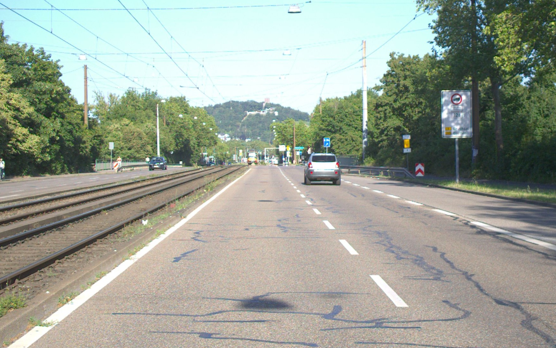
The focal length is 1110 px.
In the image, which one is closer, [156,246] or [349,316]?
[349,316]

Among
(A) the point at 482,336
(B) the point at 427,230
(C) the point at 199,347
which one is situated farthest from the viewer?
(B) the point at 427,230

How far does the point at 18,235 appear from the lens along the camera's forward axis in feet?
73.2

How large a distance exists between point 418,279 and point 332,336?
4.70 metres

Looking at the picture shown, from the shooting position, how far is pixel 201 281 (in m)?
13.6

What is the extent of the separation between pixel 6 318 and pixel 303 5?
3827cm

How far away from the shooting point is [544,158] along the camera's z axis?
191 ft

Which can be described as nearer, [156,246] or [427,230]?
[156,246]

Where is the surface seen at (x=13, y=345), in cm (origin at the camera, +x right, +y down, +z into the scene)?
(-211, 136, 882)

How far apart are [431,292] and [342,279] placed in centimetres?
163

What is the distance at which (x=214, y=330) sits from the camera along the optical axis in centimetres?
985

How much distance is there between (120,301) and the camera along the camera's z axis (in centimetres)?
1175

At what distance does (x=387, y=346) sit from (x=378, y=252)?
8.87 metres

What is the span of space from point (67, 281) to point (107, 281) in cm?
48

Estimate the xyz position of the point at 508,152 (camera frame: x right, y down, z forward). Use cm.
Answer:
(1343, -126, 6438)

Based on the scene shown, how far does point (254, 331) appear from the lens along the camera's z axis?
31.9ft

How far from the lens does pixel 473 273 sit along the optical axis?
14.8 m

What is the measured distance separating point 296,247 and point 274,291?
241 inches

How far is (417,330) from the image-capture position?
32.5ft

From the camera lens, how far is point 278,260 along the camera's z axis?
16363mm

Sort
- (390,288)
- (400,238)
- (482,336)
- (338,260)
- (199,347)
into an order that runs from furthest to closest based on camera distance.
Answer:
1. (400,238)
2. (338,260)
3. (390,288)
4. (482,336)
5. (199,347)

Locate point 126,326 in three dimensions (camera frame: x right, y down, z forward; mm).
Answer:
(-1373, 1372, 10015)

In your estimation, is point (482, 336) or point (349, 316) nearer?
point (482, 336)
